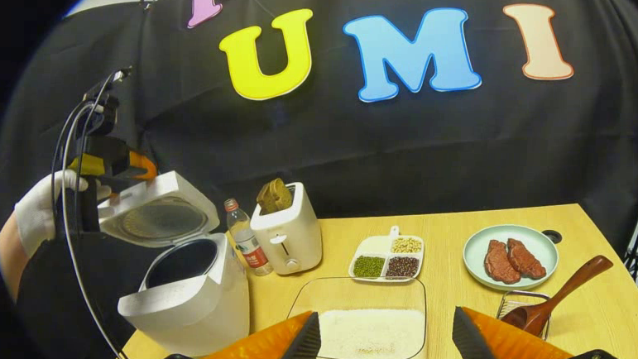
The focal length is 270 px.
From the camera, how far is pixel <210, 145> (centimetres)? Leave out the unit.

93.9

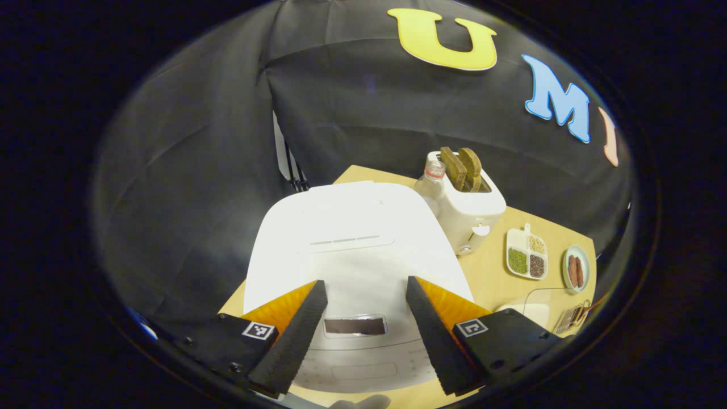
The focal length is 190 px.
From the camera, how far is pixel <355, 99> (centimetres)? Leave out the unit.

40.6

